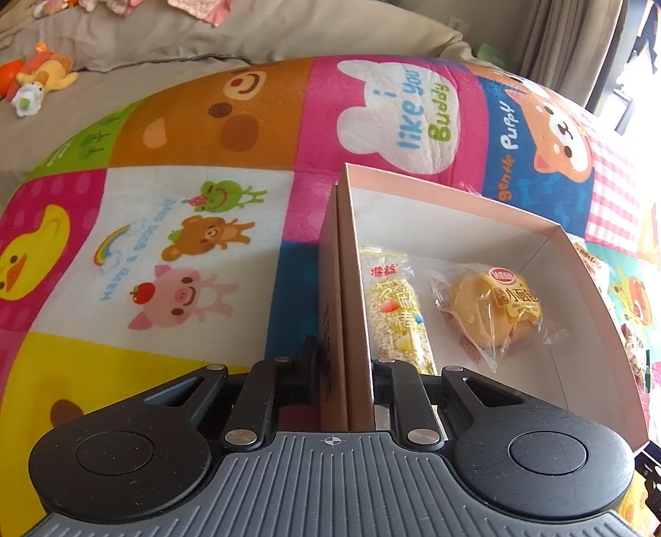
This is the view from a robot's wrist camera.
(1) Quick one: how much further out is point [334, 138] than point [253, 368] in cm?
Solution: 18.7
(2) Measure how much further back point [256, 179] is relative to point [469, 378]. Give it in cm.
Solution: 18.7
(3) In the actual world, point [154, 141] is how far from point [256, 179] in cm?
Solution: 11.5
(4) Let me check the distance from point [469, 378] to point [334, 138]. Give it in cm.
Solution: 25.4
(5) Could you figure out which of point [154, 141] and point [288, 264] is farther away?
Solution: point [154, 141]
